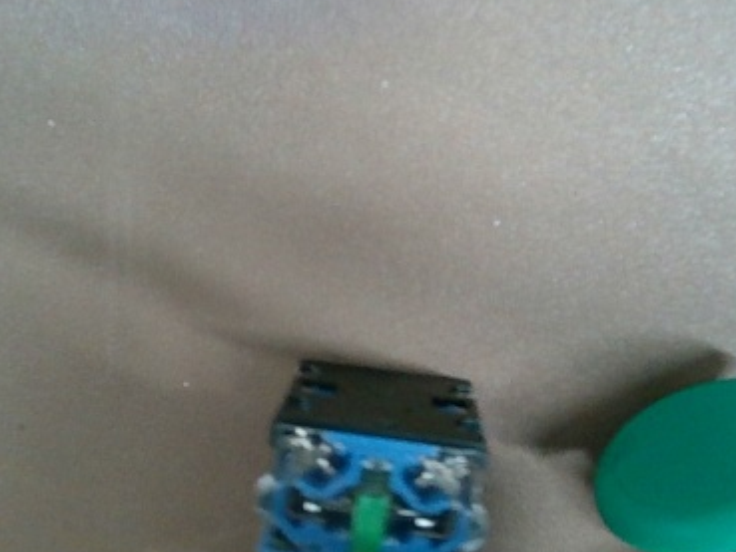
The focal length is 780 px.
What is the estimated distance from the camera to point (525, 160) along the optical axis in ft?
0.423

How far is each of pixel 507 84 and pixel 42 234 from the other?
3.27 inches

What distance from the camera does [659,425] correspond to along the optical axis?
12.7cm

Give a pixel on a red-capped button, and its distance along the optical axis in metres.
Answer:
(364, 551), 0.115 metres

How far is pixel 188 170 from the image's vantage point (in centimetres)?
13.2

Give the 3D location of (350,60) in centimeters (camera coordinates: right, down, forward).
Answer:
(-0.3, -3.4, 12.6)

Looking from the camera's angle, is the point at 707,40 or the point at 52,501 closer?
the point at 707,40

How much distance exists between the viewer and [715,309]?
5.27 inches

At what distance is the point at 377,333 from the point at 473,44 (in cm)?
5.0

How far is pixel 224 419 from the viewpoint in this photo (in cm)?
14.4

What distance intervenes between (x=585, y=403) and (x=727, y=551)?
0.036 m

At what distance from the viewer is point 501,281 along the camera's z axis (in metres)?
0.134

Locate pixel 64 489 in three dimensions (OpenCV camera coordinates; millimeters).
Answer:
(-61, 43, 150)

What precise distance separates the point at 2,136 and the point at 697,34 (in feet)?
0.371

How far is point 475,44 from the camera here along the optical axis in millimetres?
125

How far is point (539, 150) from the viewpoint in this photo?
0.421 feet
